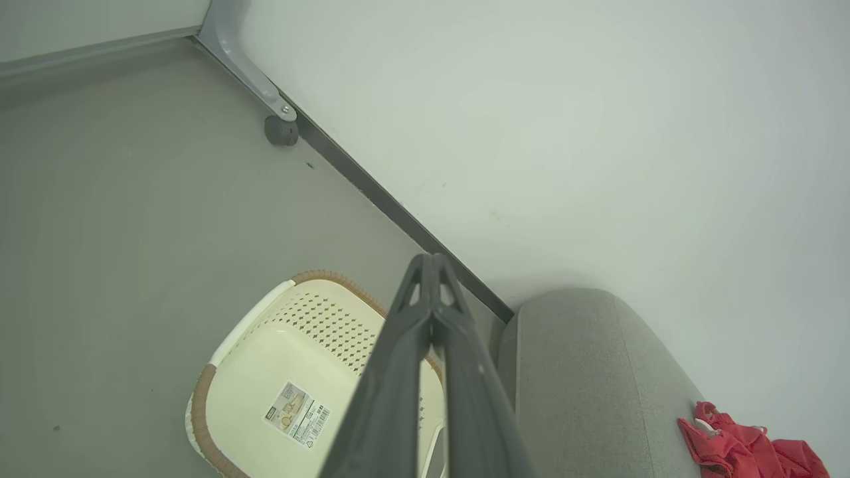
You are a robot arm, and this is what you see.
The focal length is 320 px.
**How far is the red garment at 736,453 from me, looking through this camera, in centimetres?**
about 47.0 cm

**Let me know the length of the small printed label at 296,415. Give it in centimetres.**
about 8.4 cm

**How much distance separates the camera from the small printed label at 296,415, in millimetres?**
about 462 mm

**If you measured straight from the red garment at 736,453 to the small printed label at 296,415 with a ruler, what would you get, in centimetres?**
about 67.8 cm

